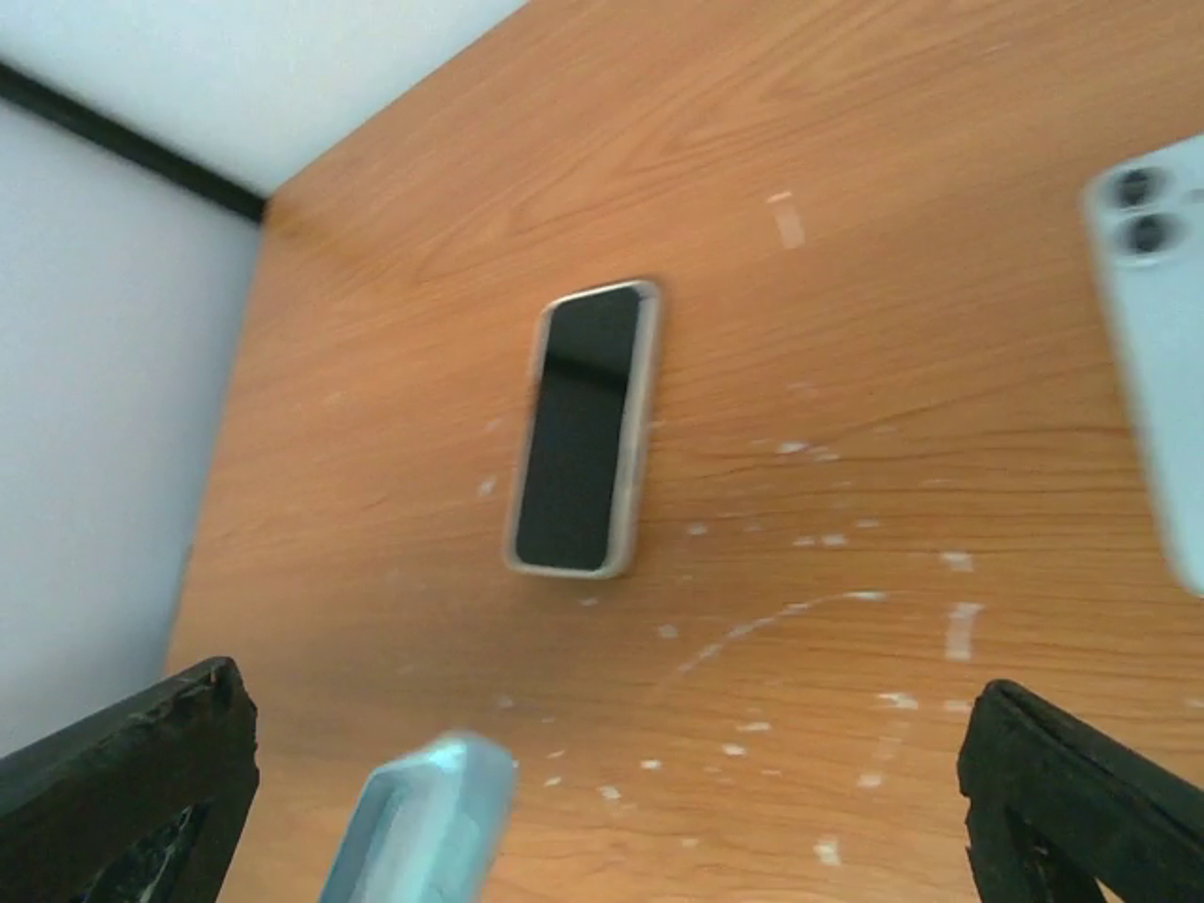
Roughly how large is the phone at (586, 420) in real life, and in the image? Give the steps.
Real size ~ 15.2 cm
Edges: (565, 576), (606, 285)
Apparent size = sqrt((606 - 565)**2 + (576 - 285)**2) = 294 px
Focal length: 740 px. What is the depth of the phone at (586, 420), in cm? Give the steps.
Distance from the camera = focal length * real size / apparent size = 740 * 15.2 / 294 = 38.3 cm
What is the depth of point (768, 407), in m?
0.321
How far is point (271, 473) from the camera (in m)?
0.623
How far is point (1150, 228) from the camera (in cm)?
23.4
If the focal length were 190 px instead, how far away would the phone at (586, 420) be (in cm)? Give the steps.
Distance from the camera = focal length * real size / apparent size = 190 * 15.2 / 294 = 9.8 cm
